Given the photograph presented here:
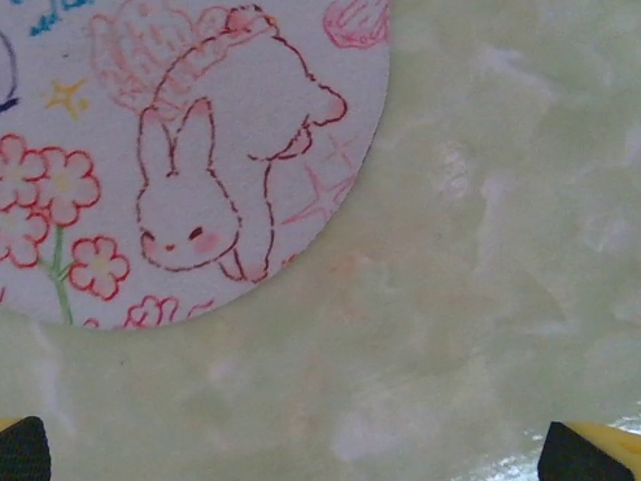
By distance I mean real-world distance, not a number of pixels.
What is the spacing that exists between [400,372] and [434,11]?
103 millimetres

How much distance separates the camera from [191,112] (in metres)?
0.145

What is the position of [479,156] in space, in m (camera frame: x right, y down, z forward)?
(0.044, -0.023, 0.145)

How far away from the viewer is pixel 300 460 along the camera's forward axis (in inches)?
6.23

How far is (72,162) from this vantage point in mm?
147

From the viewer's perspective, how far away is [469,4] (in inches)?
5.55

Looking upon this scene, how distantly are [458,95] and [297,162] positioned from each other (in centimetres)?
4.8

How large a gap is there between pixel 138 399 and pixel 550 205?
0.136 meters

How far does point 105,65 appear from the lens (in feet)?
0.473

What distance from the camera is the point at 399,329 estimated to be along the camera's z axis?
0.498 feet

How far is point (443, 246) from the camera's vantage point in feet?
0.488

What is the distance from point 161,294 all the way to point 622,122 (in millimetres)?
139

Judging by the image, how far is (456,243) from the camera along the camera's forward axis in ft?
0.487

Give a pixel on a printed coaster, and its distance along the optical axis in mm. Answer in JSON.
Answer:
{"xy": [65, 99], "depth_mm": 145}

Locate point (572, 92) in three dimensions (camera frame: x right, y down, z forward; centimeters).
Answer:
(6.8, -4.0, 14.4)
